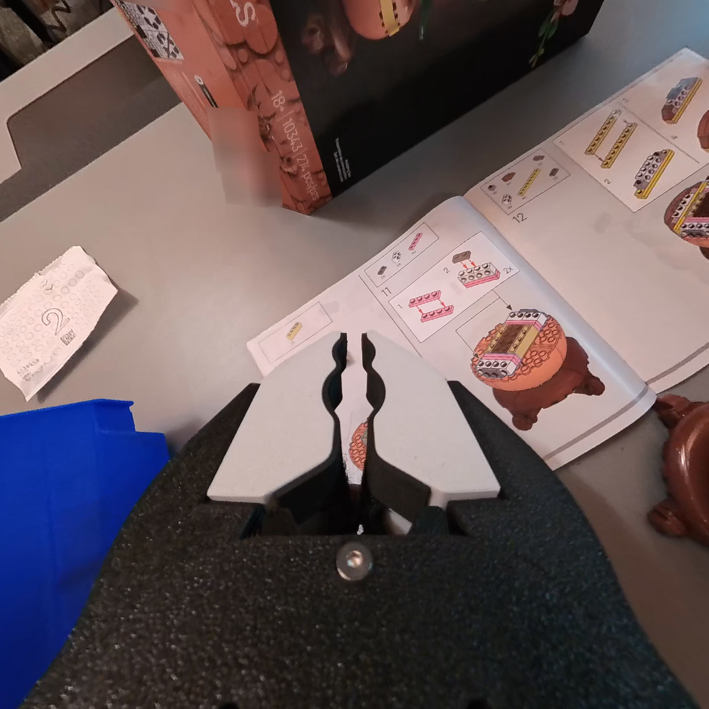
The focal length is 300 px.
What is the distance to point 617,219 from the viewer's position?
0.650 ft

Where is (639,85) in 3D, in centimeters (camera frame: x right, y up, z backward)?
(20.9, 19.7, -21.8)

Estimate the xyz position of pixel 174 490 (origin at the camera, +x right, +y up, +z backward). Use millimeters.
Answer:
(-39, -30, -65)

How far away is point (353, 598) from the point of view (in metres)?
0.04

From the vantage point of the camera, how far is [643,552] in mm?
157

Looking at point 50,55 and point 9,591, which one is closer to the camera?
point 9,591

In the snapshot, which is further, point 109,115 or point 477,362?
point 109,115

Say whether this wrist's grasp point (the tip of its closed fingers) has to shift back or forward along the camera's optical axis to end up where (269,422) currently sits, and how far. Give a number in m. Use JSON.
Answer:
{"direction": "back", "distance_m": 0.063}

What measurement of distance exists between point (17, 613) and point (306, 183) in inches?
9.88

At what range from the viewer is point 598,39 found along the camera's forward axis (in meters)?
0.23

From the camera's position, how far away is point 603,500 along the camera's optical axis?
165 millimetres

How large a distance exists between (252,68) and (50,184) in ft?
0.96

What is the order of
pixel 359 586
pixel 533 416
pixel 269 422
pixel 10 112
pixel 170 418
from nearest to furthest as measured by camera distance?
pixel 359 586 < pixel 269 422 < pixel 533 416 < pixel 170 418 < pixel 10 112

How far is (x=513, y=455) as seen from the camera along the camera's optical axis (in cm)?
7.1

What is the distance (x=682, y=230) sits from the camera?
19.0 centimetres

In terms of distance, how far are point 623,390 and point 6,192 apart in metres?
0.55

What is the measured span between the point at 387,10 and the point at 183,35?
10.0cm

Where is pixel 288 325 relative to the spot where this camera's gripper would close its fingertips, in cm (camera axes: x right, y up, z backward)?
(-4.9, 1.3, -7.6)

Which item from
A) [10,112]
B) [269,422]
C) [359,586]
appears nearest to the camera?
[359,586]

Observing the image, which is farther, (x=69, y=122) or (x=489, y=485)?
(x=69, y=122)

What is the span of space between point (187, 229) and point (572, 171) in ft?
0.99

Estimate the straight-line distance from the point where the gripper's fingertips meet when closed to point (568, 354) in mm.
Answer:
129

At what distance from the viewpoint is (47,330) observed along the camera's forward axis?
0.802 feet

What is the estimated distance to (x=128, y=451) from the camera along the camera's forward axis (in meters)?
0.17

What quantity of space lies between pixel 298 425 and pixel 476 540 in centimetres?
4.8

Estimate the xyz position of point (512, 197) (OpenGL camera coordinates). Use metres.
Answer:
(0.113, 0.112, -0.213)

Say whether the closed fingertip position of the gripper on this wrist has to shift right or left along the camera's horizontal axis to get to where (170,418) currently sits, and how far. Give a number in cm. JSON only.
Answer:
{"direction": "left", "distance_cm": 13.5}
